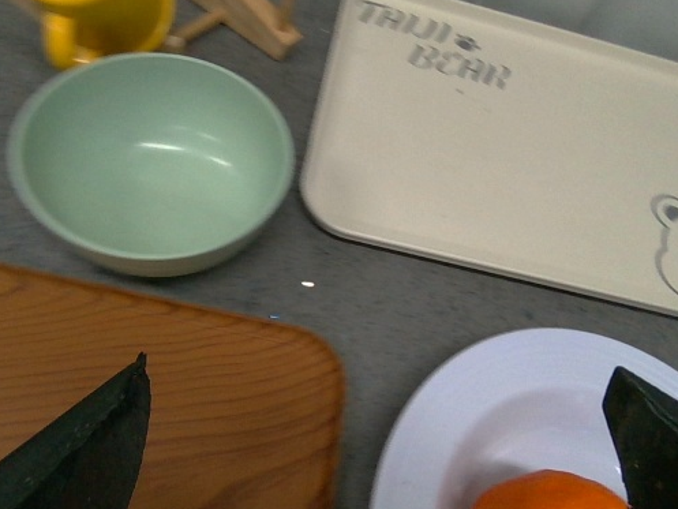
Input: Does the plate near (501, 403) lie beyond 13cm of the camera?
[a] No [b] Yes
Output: b
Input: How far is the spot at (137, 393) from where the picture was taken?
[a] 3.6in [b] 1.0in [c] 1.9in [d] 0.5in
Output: a
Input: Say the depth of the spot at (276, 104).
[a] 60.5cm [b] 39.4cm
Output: b
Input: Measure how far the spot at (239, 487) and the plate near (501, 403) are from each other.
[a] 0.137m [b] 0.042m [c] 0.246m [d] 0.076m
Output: a
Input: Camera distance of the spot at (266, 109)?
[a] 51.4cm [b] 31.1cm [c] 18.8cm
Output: b
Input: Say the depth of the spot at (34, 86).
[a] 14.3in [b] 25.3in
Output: a
